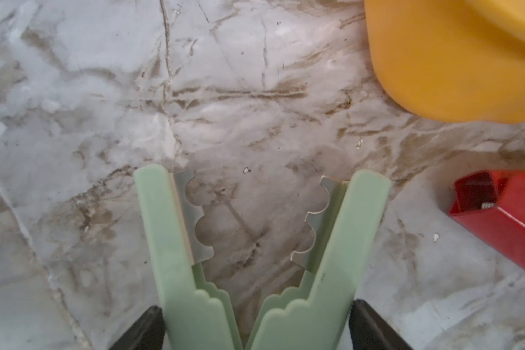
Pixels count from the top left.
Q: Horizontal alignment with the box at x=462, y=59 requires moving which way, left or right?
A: right
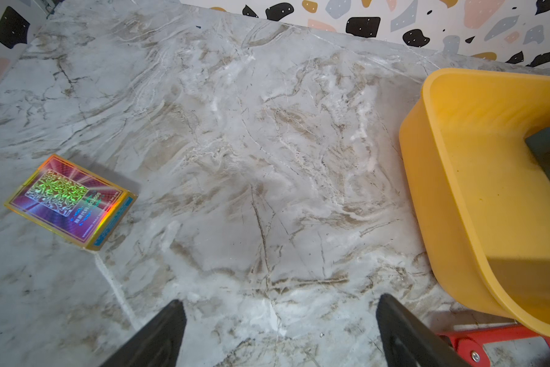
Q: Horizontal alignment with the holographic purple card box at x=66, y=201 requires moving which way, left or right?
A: left
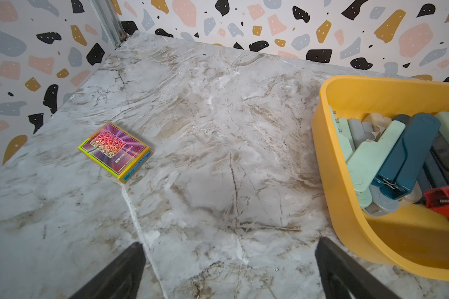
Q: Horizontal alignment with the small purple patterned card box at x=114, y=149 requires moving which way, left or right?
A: left
